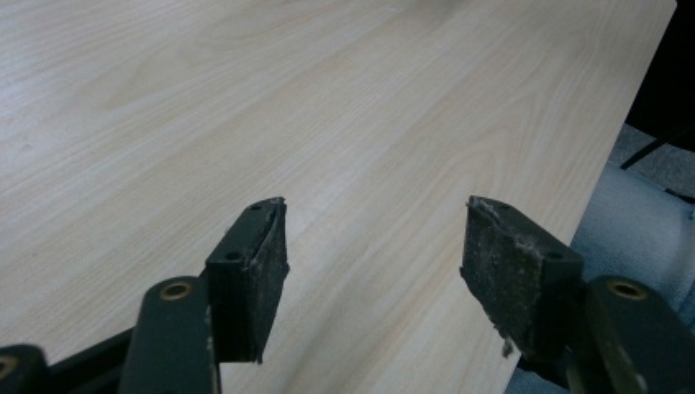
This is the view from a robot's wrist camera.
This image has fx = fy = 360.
Is the camera more than 30 inches away from pixel (597, 69)? Write 1 for yes and 0 for no.
Answer:
0
So which is further, pixel (584, 32) or pixel (123, 82)?
Answer:
Pixel (584, 32).
Can you tell if pixel (64, 192) is more than 14 inches away from the camera? Write 1 for yes and 0 for no.
Answer:
0
